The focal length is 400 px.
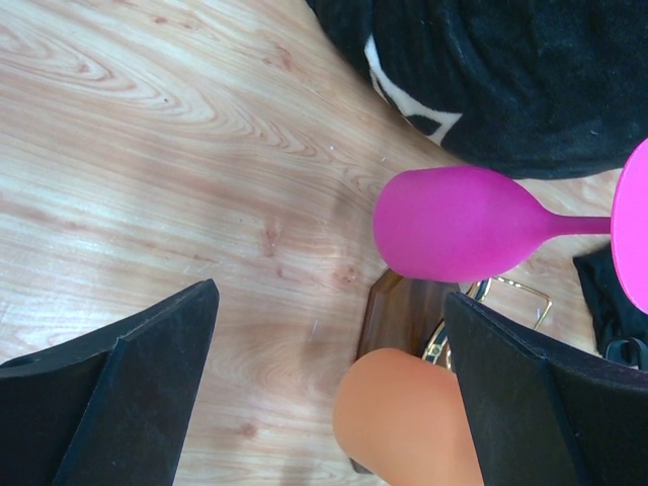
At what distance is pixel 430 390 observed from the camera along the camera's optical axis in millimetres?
233

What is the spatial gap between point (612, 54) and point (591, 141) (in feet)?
0.253

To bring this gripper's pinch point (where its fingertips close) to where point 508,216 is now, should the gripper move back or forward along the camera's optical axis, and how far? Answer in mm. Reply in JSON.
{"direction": "forward", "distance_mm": 66}

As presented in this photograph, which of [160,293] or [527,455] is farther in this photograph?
[160,293]

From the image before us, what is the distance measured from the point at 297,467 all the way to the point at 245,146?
0.301m

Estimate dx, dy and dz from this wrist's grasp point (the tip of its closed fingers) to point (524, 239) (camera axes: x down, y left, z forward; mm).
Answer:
(-22, -108, 67)

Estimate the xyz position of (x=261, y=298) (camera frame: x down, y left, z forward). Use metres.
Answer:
(0.047, 0.062, 0.360)

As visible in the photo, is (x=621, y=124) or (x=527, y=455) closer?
(x=527, y=455)

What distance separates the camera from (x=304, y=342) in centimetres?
37.7

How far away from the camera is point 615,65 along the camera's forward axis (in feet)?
0.841

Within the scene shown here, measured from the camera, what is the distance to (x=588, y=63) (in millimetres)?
264

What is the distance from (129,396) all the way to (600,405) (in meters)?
0.092

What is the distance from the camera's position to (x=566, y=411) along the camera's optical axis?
2.80 inches

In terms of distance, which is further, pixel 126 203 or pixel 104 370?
pixel 126 203

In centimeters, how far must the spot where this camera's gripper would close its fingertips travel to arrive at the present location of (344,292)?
25.5

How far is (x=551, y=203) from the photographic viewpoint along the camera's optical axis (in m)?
0.575

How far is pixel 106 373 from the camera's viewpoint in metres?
0.078

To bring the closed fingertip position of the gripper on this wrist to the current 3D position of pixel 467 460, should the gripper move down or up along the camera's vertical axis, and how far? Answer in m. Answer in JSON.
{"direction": "down", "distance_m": 0.088}

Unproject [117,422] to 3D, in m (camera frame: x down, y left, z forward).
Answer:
(0.037, 0.045, 0.083)

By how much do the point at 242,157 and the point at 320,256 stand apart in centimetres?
11.9

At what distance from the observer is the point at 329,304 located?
1.288ft

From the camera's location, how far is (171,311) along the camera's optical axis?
0.362 feet

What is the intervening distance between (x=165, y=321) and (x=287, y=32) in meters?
0.367

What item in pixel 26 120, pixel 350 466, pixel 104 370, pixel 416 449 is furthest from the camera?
pixel 350 466

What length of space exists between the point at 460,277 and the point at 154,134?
0.869 feet

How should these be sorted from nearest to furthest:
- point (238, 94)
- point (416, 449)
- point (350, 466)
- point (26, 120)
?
point (416, 449), point (26, 120), point (238, 94), point (350, 466)

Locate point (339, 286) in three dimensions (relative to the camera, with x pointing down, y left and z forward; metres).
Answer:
(0.040, -0.009, 0.399)
